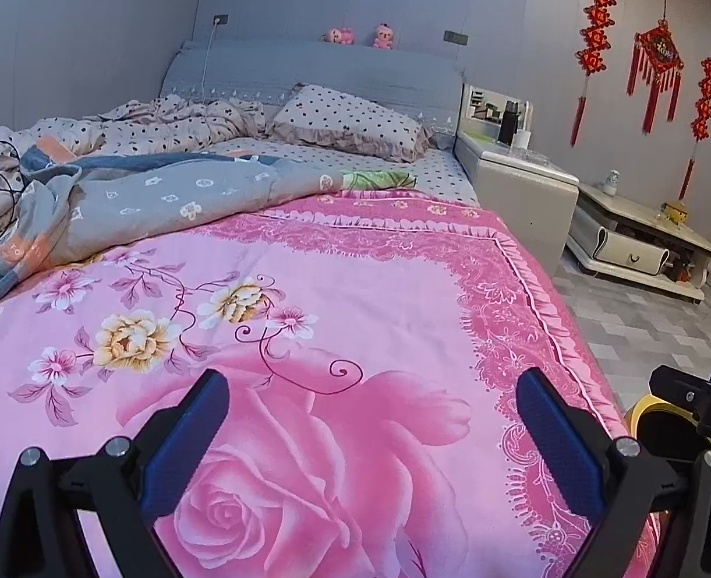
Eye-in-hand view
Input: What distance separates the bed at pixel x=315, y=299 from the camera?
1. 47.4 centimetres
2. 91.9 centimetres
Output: 1
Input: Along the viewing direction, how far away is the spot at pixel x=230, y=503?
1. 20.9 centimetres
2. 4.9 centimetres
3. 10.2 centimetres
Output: 1
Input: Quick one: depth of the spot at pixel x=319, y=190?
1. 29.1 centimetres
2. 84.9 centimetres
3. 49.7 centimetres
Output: 2
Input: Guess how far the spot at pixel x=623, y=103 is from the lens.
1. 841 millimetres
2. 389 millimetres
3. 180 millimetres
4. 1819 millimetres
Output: 4
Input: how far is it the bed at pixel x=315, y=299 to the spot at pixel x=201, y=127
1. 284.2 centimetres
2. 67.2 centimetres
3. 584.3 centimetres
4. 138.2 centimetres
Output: 4
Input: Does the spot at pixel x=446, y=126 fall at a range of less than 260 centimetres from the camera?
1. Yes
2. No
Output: 1
